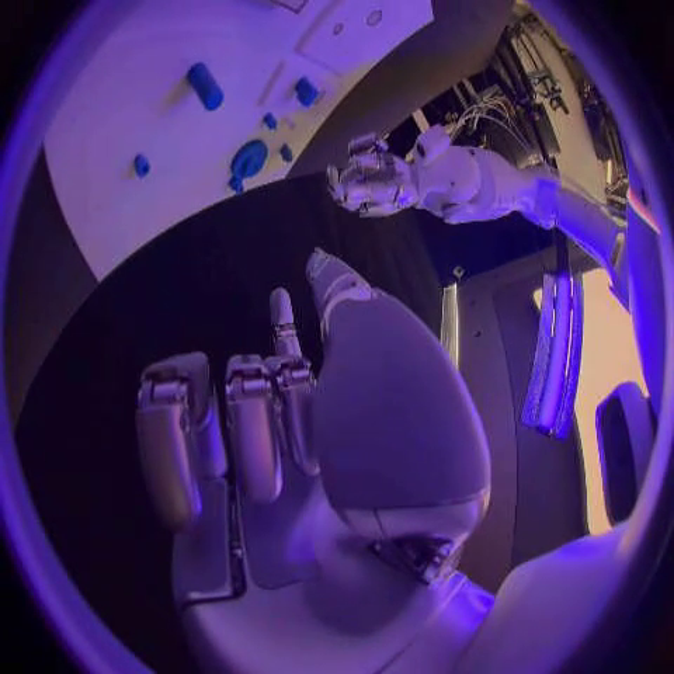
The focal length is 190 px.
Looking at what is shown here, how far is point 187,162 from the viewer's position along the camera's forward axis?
13.8 centimetres

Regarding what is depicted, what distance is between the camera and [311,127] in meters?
0.253

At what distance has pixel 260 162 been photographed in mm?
227

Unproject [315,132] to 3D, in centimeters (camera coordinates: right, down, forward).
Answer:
(-3.2, -30.9, 27.6)

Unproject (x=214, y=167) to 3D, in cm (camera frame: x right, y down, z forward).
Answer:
(-15.8, -18.1, 18.3)

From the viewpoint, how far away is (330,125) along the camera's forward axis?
28.2cm

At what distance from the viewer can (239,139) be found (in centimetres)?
17.4

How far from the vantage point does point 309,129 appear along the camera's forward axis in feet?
0.848

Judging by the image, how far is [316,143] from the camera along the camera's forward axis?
0.319 meters

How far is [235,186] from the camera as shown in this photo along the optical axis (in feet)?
0.794

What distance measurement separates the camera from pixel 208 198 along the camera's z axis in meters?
0.228

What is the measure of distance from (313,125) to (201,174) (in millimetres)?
205

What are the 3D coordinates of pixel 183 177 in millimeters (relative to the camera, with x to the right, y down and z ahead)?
(-178, -152, 151)
